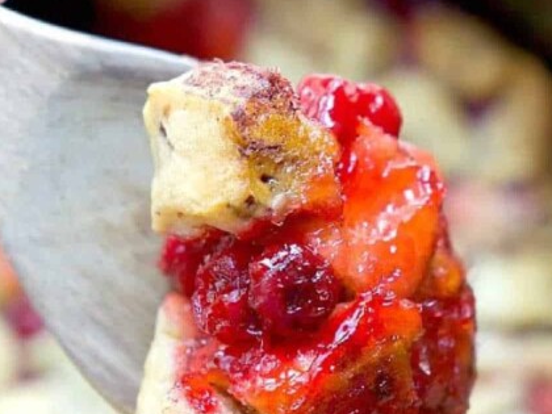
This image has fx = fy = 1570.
Q1. At what distance from the camera does the golden-brown crust at (x=234, y=150) appear?
(1) 9.1 centimeters
(2) 5.1 centimeters
(3) 16.1 centimeters
(4) 28.7 centimeters
A1. 4

Q2. The dessert in slow cooker at (x=292, y=306) is how far from the camera?
(1) 28.9 centimeters
(2) 41.6 centimeters
A2. 1

Q3. depth from camera for the point at (x=143, y=318)
(1) 34.8 centimeters
(2) 8.8 centimeters
(3) 17.5 centimeters
A3. 1

Q4. For this image, determine the depth of the point at (x=214, y=383).
(1) 16.4 centimeters
(2) 29.5 centimeters
A4. 2

